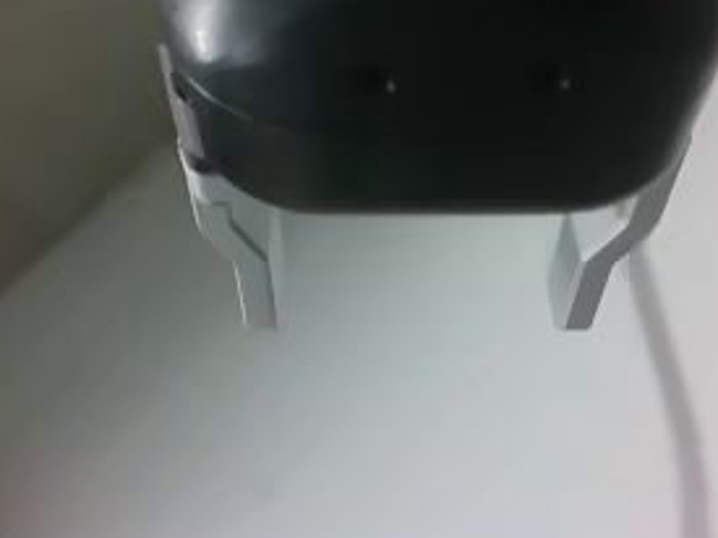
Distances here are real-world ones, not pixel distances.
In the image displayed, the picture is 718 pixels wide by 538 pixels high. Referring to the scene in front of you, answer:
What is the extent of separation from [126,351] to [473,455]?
0.826 metres

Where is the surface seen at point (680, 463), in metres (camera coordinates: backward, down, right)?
(-1.022, 0.251, 0.414)

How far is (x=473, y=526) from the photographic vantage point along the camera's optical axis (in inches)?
42.20

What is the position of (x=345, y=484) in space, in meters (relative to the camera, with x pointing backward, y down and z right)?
(-1.198, 0.327, -0.020)

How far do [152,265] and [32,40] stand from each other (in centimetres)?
55.3

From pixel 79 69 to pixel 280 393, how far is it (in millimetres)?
981

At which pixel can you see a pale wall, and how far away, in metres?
(447,468), 1.146 metres

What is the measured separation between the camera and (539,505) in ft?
3.462

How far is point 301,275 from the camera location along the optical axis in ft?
5.188

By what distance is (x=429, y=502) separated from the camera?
112.0 cm

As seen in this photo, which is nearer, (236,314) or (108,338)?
(236,314)

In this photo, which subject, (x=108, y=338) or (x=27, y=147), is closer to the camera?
(x=108, y=338)

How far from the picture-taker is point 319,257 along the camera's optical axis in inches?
62.83

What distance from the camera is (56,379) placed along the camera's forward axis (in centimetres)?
167.8

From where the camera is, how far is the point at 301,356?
1422 mm

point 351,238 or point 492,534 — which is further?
point 351,238

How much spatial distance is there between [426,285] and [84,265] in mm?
961

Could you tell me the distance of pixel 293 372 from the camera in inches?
55.25
